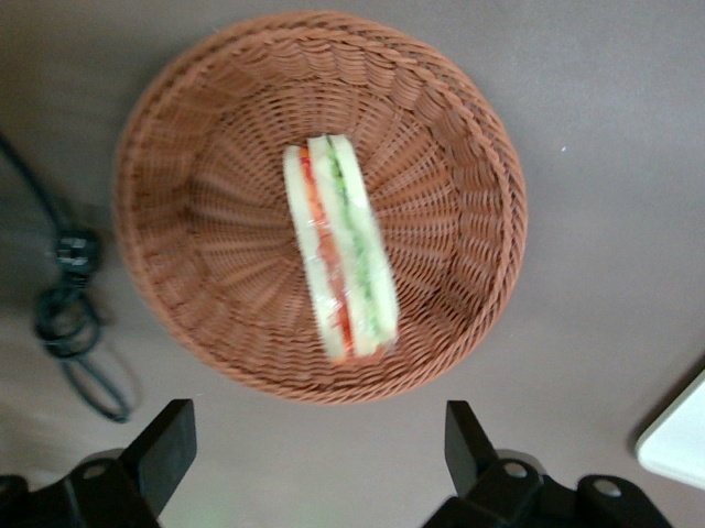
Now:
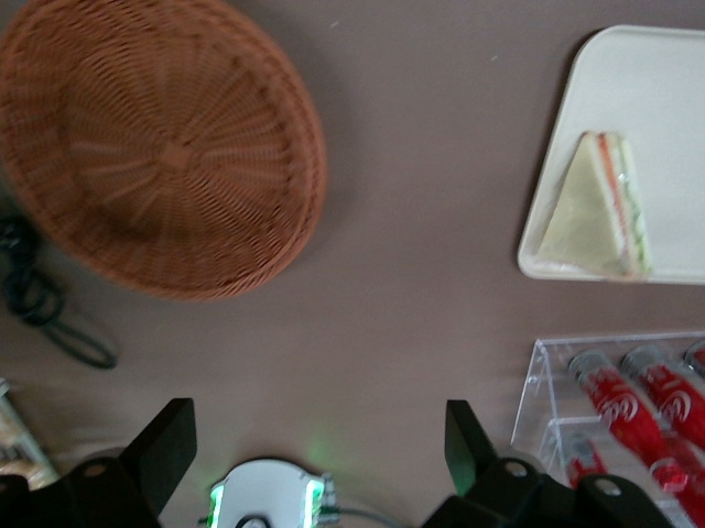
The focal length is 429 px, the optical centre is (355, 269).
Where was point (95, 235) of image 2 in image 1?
[182, 286]
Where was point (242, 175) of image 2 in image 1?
hidden
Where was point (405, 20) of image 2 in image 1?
[644, 171]
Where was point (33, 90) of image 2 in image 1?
[192, 111]
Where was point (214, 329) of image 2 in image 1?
[261, 415]
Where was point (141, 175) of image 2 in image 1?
[265, 235]
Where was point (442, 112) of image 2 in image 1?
[633, 276]
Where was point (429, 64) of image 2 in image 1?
[645, 223]
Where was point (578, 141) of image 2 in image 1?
out of view
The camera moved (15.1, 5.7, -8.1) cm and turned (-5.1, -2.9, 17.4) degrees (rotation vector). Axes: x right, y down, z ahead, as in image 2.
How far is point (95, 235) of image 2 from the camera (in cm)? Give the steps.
Match in image 1: (182, 286)
Lens distortion: small
Without the rotation = (182, 286) rotated by (5.1, 2.9, -17.4) degrees = (214, 295)
Shift in x = 214 - 95 = 119 px
Pixels from centre = 214 - 355 = -141 px
Depth = (focal length × move right - pixels from centre × move ahead) / shift = (429 × 15.1 - (-141) × (-8.1)) / 119 = (6477.9 - 1142.1) / 119 = 5335.8 / 119 = 44.8 cm
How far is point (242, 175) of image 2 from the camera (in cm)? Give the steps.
Match in image 1: hidden, so can't triangulate
Depth by eye ≈ 43.3 cm
